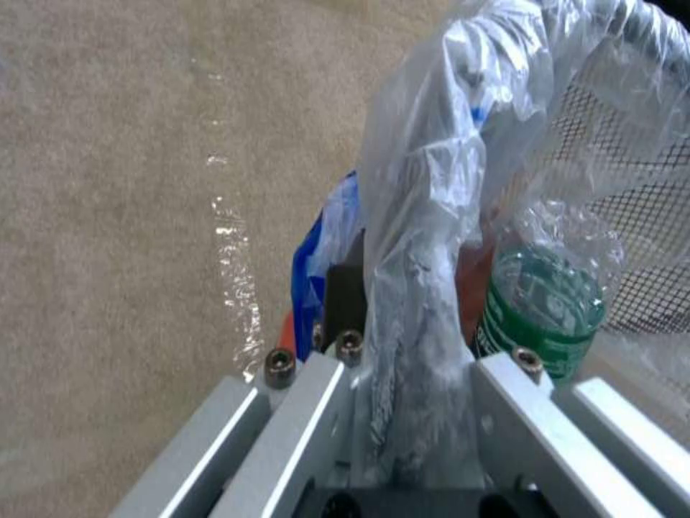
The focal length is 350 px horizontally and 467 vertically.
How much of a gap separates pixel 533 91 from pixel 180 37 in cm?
59.4

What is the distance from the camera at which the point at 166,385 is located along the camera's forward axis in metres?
0.391

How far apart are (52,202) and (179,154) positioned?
151mm

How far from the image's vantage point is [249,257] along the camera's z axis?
0.480 m

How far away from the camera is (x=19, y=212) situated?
0.388 m

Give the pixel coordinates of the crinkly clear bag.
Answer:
(431,180)

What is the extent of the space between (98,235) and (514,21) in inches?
17.91

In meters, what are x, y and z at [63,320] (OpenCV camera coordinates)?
(-0.299, 0.050, 0.371)

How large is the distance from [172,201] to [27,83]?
20.5cm

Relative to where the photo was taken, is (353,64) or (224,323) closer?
(224,323)

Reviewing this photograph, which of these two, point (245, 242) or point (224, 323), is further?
point (245, 242)

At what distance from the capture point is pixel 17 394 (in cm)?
33.6

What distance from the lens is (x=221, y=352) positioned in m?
0.425

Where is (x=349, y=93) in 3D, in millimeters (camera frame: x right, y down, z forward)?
(11, -245, 693)

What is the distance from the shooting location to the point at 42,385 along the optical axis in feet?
1.134

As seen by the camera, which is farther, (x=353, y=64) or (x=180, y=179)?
(x=353, y=64)

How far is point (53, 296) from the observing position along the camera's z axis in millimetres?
375

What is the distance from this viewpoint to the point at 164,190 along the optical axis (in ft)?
1.523
